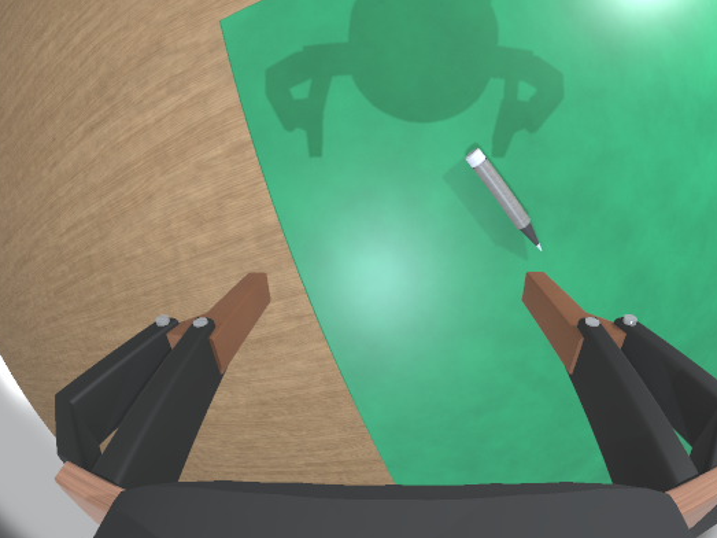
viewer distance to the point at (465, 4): 16.2 centimeters
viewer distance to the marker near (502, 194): 19.7 centimeters
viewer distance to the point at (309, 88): 19.6 centimeters
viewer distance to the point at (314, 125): 20.5 centimeters
